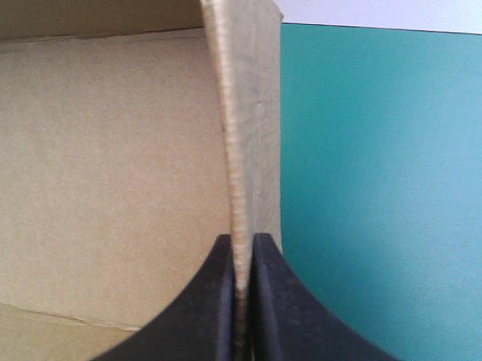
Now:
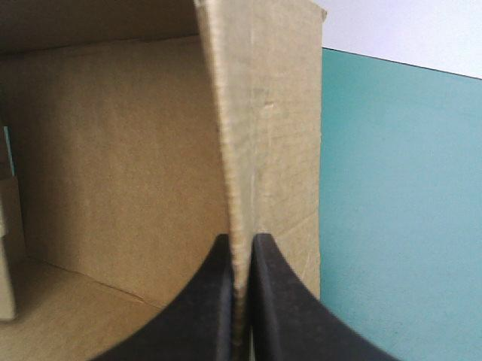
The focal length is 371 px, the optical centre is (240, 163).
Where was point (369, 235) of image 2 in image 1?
[386, 204]
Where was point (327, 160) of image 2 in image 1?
[344, 136]
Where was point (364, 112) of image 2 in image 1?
[381, 84]
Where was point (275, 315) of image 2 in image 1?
on the gripper
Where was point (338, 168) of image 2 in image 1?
[356, 143]
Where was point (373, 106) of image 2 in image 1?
[391, 77]
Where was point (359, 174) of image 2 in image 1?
[376, 146]
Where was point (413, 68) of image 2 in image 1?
[432, 33]
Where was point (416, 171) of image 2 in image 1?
[435, 138]
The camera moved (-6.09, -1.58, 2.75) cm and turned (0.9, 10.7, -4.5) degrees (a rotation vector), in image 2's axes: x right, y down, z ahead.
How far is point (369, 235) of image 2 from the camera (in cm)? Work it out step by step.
Same point in image 1: (386, 204)
Lens distortion: small
Without the rotation = (386, 204) rotated by (-0.9, -10.7, 4.5) degrees = (307, 216)
Disparity in x = 307 - 369 = -62 px
Pixels from centre = 307 - 240 = 67 px
Depth = (focal length * move right - pixels from centre * move ahead) / disparity = (371 * (-6.09) - 67 * 2.75) / (-62) = (-2259.39 - 184.25) / (-62) = -2443.64 / (-62) = 39.4 cm
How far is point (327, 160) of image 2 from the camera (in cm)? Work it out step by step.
Same point in image 1: (344, 136)
Lens distortion: small
Without the rotation = (344, 136) rotated by (-0.9, -10.7, 4.5) degrees = (274, 148)
Disparity in x = 274 - 327 = -53 px
Pixels from centre = 274 - 240 = 34 px
Depth = (focal length * move right - pixels from centre * move ahead) / disparity = (371 * (-6.09) - 34 * 2.75) / (-53) = (-2259.39 - 93.5) / (-53) = -2352.89 / (-53) = 44.4 cm
